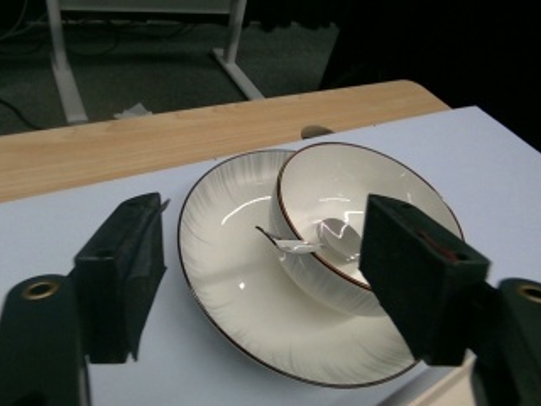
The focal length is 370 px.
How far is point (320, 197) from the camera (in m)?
0.257
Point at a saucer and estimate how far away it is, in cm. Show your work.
Location: (328, 349)
Edge pixels: (210, 169), (339, 386)
Size in pixels = sqrt((339 - 210)^2 + (386 - 169)^2) = 252 px
Actual size ≈ 16.1 cm
Distance = focal length * actual size / size in pixels = 370 * 16.1 / 252 = 23.6 cm
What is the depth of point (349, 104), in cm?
47.4
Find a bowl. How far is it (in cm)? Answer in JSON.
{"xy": [333, 173], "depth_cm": 25.4}
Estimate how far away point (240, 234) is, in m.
0.268
